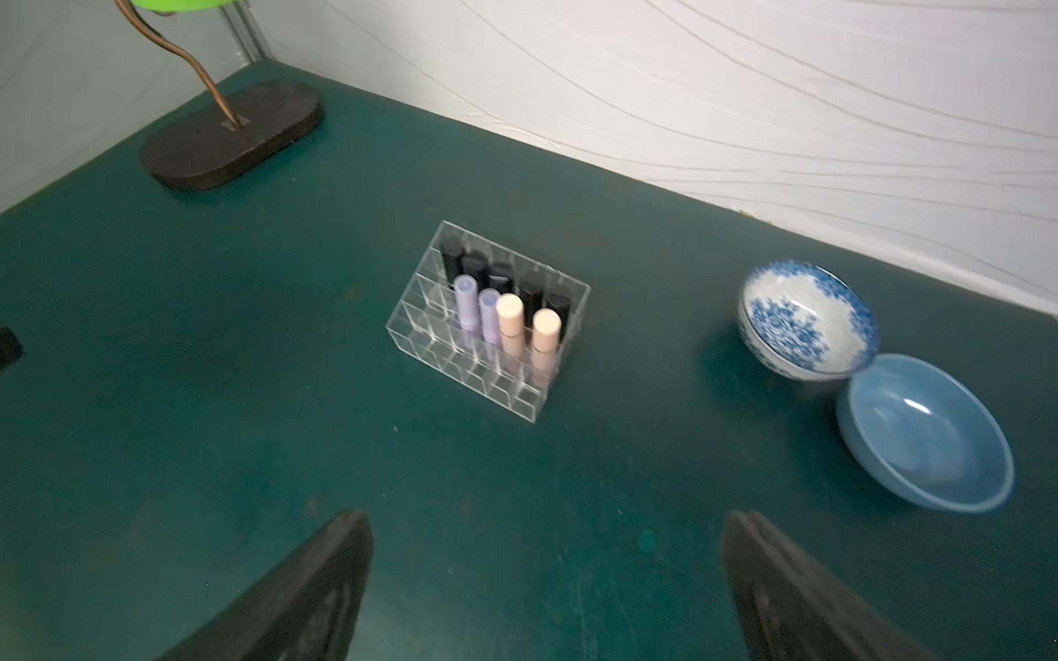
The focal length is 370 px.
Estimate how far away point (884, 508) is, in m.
0.306
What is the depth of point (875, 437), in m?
0.328
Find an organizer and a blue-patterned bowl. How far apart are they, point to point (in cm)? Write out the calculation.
Organizer: at (512, 389), depth ~ 34.1 cm
Blue-patterned bowl: at (806, 322), depth ~ 36.9 cm
Gap in the image plane ~ 29.5 cm
Depth gap = 36.9 - 34.1 = 2.8 cm
Distance = sqrt(gap in the image plane**2 + depth gap**2) = sqrt(29.5**2 + 2.8**2) = 29.6 cm
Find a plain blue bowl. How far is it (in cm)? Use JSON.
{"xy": [923, 437], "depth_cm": 32.6}
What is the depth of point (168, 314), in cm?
36.1
